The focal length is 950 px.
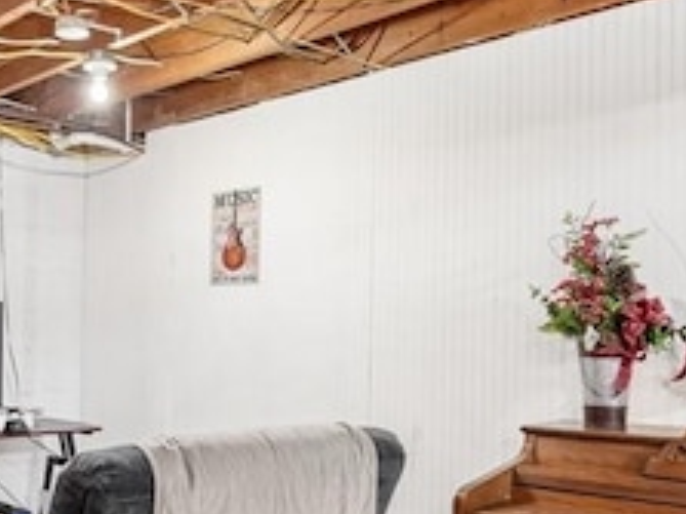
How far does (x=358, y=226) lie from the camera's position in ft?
12.6

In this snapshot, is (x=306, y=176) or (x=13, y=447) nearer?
(x=306, y=176)

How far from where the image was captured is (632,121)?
310 cm

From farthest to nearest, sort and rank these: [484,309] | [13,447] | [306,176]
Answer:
[13,447] → [306,176] → [484,309]

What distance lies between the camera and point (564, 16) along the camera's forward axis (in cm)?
332

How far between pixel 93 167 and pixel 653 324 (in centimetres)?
341

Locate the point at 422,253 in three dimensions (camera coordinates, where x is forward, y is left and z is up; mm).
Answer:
(3600, -290, 0)

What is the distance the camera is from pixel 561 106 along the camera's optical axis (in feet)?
10.7

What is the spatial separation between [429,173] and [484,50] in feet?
1.54

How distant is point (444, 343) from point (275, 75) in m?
1.53

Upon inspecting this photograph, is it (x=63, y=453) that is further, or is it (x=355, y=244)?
(x=63, y=453)

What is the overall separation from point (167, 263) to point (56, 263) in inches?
31.5

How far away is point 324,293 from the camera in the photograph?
395 centimetres

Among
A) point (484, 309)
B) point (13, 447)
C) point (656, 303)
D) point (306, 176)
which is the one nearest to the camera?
point (656, 303)

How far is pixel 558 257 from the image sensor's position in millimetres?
3227

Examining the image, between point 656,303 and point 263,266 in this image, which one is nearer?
point 656,303

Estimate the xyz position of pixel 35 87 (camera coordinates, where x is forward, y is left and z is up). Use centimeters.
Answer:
(488, 159, 85)

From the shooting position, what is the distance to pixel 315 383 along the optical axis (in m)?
3.97

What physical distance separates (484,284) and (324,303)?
0.80 meters

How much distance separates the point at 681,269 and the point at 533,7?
1062mm

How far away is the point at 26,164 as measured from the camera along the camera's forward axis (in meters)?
5.03

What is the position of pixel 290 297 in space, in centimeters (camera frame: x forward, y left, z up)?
(409, 24, -18)

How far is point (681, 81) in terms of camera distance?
300cm
